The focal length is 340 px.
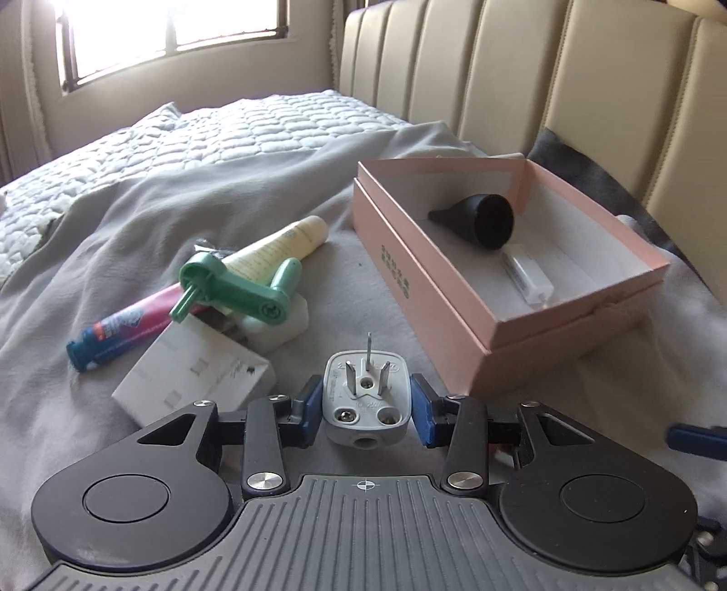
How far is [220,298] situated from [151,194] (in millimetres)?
245

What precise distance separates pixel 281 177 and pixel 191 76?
1.81 m

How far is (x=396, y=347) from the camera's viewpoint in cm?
21.0

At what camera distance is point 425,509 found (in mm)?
56

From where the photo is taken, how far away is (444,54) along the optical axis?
51.4cm

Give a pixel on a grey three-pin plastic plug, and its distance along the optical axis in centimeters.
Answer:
[365, 400], 12.5 centimeters

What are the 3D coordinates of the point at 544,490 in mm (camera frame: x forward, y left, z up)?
(53, -36, -38)

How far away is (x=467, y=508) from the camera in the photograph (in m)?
0.06

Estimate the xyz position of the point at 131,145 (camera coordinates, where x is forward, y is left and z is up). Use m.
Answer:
(0.620, 0.567, 0.375)

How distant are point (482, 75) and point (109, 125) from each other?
6.563 feet

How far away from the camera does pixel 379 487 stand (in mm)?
64

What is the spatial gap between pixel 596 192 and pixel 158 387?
456 millimetres

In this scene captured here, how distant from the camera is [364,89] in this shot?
2.831 feet

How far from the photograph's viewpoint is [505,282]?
0.26 metres

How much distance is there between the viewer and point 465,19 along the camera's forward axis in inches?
16.94

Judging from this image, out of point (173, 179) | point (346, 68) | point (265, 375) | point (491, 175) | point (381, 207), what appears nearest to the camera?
point (265, 375)

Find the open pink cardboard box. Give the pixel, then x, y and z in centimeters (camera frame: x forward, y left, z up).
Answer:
(422,291), at (19.2, -3.3, 0.5)

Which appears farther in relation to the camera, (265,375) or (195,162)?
(195,162)

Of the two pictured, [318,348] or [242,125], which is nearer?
[318,348]
